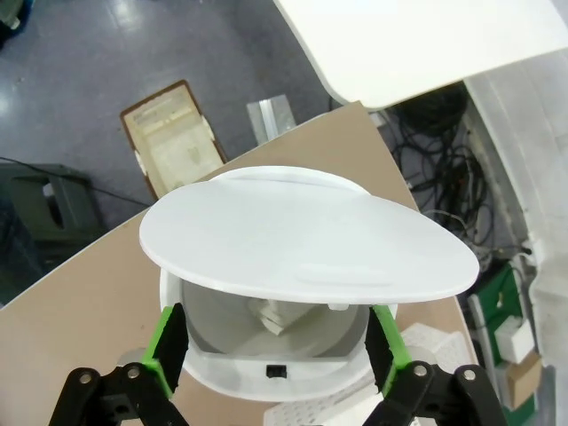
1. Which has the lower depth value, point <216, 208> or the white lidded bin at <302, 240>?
the white lidded bin at <302, 240>
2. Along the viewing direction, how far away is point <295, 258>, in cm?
around 8 cm
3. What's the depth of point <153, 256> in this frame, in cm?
around 7 cm
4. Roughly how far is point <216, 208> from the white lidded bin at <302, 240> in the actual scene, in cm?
around 4 cm
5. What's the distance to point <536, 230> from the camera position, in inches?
around 46 in
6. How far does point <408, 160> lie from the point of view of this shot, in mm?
around 1239 mm
